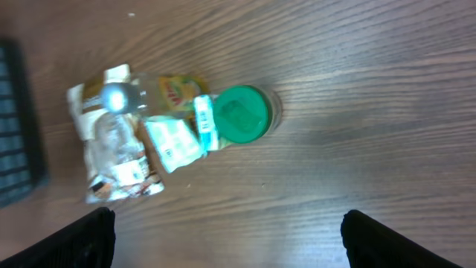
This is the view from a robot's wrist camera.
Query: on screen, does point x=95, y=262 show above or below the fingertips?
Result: below
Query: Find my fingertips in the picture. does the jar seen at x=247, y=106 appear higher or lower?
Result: higher
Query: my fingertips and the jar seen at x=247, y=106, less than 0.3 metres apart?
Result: yes
